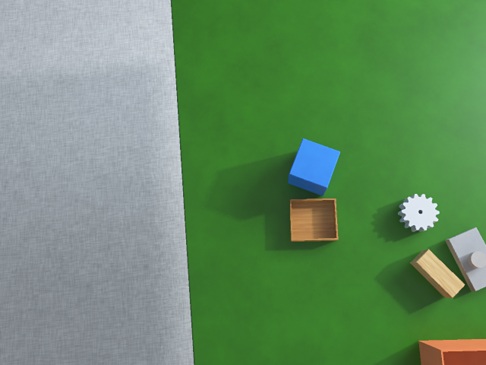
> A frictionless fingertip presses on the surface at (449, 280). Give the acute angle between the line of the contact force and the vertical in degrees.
0 deg.
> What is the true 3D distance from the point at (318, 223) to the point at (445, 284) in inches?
7 in.
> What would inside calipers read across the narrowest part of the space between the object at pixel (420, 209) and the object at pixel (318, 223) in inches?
4 in.
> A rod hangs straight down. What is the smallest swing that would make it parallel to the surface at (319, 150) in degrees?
90 deg.
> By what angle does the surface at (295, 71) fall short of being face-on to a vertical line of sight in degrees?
0 deg.
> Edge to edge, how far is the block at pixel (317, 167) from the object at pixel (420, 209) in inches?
4 in.
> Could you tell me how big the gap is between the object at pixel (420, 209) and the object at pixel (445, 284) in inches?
1 in.
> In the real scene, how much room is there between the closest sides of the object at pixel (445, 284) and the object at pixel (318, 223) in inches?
4 in.
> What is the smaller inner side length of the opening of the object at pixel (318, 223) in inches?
2 in.
